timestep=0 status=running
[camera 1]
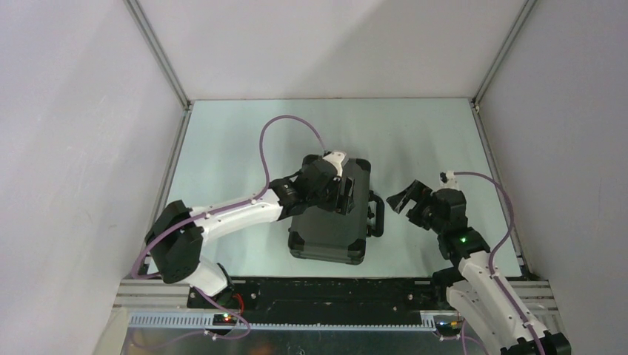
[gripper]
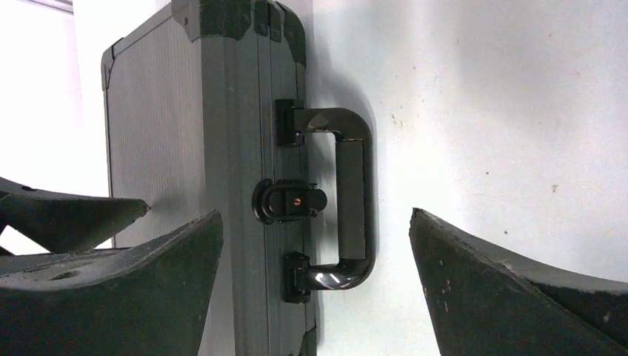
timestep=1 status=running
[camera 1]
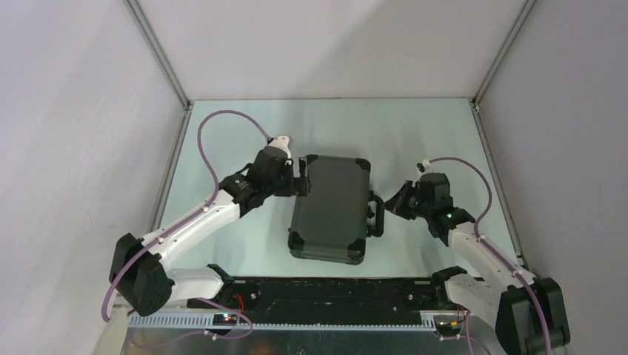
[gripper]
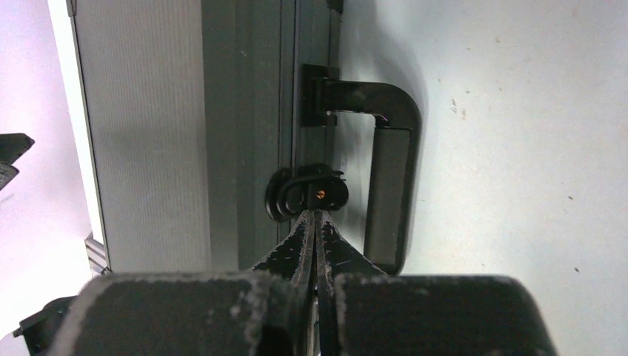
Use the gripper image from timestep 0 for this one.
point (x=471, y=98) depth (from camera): 0.195 meters
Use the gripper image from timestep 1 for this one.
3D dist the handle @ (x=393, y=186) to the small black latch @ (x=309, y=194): 0.051 meters
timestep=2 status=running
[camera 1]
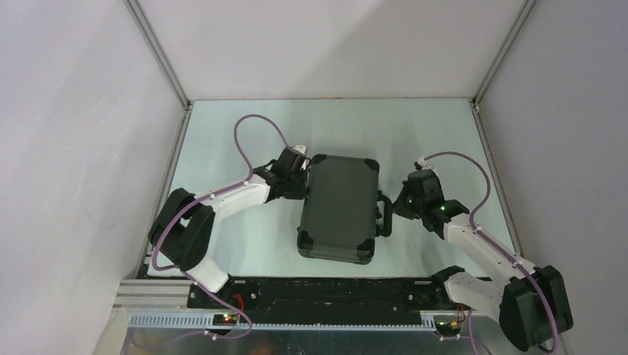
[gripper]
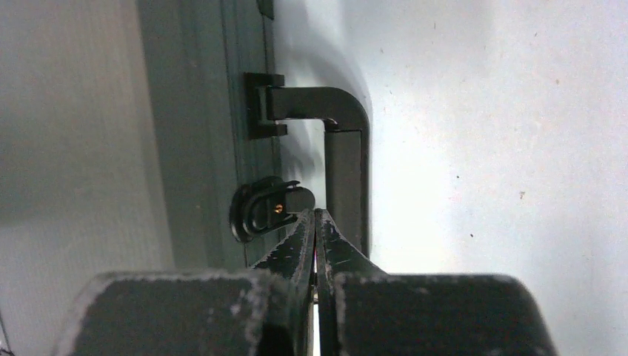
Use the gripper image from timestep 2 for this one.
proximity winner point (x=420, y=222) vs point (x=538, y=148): point (x=538, y=148)
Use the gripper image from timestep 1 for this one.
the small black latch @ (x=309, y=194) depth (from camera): 0.196 meters
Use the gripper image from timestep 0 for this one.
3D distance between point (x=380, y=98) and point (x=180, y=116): 0.147 meters
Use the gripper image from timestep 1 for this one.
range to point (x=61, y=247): 0.690 meters
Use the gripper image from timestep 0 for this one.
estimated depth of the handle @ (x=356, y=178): 0.233 meters
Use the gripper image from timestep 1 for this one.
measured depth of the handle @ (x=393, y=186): 0.193 meters
